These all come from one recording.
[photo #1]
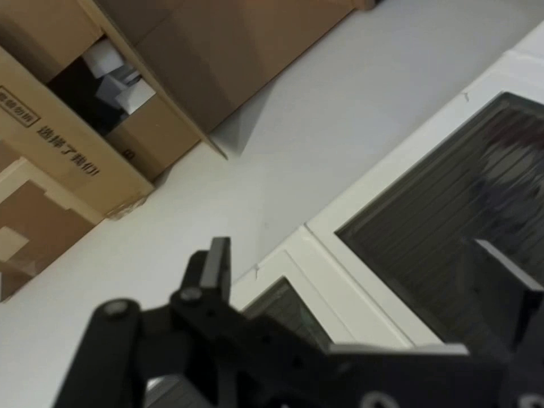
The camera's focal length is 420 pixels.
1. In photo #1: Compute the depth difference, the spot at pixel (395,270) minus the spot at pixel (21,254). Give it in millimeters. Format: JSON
{"value_mm": -716}
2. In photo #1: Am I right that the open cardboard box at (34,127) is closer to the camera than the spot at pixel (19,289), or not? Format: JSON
{"value": true}
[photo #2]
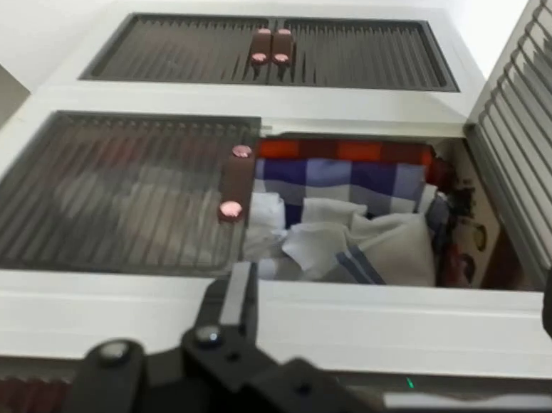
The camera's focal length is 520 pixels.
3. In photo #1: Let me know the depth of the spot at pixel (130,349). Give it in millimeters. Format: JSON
{"value_mm": 93}
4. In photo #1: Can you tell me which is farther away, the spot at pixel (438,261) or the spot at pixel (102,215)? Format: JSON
{"value": "spot at pixel (102,215)"}
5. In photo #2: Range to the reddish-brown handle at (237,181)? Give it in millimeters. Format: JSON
{"value_mm": 402}
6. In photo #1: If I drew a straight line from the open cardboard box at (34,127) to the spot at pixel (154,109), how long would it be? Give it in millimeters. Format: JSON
{"value_mm": 263}
